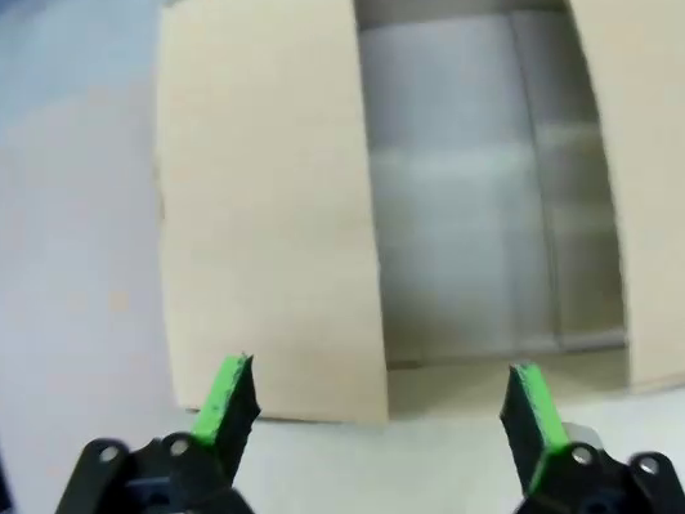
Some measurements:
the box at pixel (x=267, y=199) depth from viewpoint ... 22 cm
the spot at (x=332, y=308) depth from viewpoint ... 21 cm
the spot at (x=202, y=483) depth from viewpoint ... 8 cm
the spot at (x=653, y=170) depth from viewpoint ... 19 cm
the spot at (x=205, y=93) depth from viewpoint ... 23 cm
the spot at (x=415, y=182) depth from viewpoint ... 33 cm
